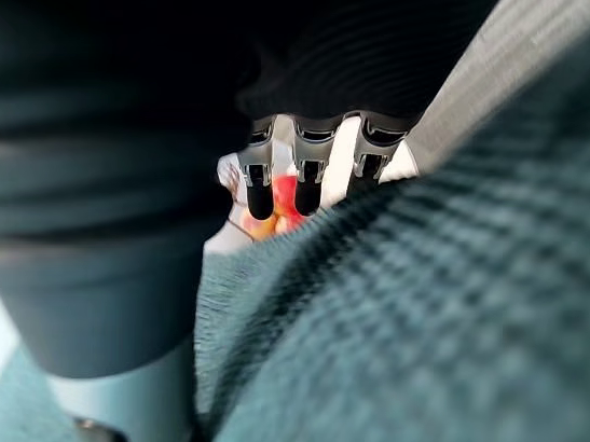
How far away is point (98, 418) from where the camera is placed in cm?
6.2

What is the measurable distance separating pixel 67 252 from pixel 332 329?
4.6 centimetres

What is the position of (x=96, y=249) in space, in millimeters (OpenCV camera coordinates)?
(-30, 4, 48)

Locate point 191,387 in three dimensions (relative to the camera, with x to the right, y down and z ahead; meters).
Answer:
(-0.023, 0.038, 0.071)

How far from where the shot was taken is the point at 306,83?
0.242 ft

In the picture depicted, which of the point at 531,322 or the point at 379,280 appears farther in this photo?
the point at 379,280

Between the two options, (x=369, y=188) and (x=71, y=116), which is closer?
(x=71, y=116)

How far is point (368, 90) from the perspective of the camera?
8.0 cm

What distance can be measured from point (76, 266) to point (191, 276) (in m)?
0.02

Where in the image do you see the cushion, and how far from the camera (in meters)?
(436, 331), 0.044 meters

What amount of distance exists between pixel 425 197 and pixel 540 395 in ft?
0.12

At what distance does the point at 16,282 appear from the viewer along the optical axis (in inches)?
1.87

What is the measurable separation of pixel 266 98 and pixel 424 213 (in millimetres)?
43

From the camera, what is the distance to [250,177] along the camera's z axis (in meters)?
0.16

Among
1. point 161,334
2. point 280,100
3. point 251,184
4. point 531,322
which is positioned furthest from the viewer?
point 251,184

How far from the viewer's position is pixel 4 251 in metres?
0.05

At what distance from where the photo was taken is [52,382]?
6.0cm

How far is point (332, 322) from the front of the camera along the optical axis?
0.204 ft
